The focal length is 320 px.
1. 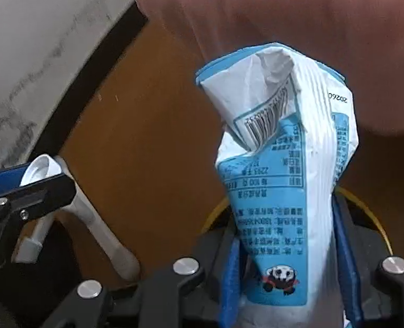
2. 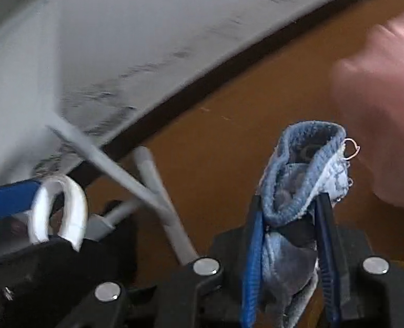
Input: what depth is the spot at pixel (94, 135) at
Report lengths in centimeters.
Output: 105.0
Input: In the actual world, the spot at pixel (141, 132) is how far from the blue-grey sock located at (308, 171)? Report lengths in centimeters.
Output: 102.8
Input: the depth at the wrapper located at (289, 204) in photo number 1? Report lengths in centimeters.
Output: 8.8
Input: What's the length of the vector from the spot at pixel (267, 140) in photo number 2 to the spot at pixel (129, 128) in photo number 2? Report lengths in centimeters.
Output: 46.6
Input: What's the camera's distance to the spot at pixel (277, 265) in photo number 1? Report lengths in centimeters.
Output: 8.9
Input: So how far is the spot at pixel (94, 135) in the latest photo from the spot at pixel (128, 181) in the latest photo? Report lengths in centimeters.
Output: 33.9
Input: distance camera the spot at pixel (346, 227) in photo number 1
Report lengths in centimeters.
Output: 8.8
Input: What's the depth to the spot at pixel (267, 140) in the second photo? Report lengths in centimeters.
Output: 93.7
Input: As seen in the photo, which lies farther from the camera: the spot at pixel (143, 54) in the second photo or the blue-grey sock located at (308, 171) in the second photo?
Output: spot at pixel (143, 54) in the second photo
